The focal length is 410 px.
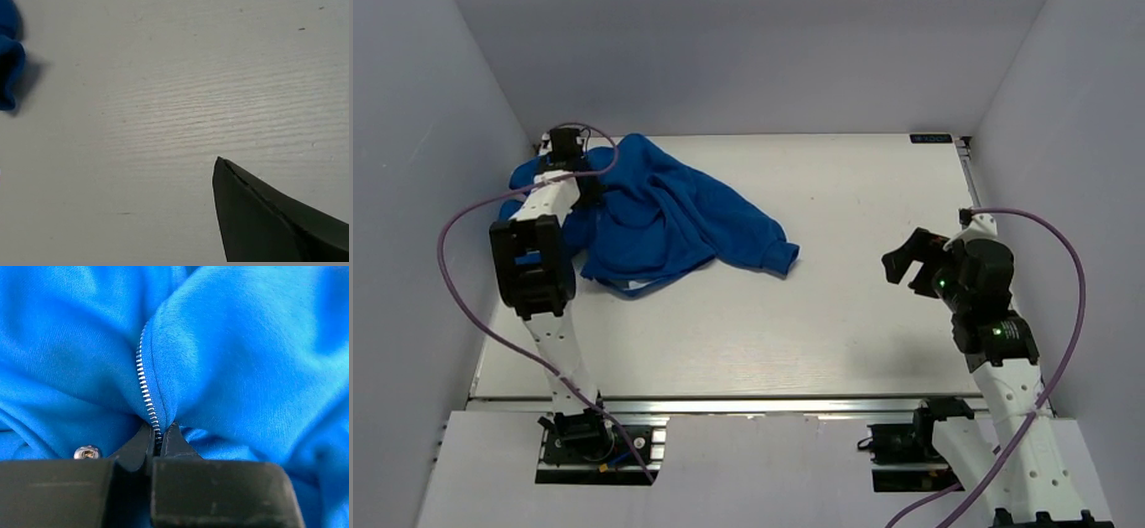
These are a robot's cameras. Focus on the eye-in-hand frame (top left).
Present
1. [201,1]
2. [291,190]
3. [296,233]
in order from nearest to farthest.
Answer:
[296,233] → [291,190] → [201,1]

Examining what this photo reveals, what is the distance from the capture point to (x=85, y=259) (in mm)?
354

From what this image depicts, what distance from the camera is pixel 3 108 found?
0.381 metres

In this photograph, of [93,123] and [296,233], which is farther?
[93,123]

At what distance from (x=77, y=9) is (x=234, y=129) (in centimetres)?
19.9

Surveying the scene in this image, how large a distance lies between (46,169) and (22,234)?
0.067m

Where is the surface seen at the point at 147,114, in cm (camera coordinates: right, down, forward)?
(-2.5, -1.5, 36.1)

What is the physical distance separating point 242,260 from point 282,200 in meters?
0.024

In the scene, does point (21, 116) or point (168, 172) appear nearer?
point (168, 172)

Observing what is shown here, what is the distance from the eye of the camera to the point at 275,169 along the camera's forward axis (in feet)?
1.067

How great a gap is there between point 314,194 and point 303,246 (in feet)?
0.810

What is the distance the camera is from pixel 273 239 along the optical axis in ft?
0.316

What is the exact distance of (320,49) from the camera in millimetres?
331

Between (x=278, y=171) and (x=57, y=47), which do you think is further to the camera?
(x=57, y=47)

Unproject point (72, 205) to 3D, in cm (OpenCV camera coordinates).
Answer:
(-9.3, 6.8, 36.6)

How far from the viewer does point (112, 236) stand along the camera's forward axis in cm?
35.1

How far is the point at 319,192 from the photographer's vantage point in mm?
315

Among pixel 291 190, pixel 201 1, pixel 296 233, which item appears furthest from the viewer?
pixel 201 1

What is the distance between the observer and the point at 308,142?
322 millimetres

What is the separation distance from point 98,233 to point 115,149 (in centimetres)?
7.6

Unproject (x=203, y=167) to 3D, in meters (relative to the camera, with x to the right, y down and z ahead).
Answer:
(0.023, 0.030, 0.340)

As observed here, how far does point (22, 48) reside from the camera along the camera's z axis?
371 millimetres

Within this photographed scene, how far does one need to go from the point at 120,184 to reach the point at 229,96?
120mm
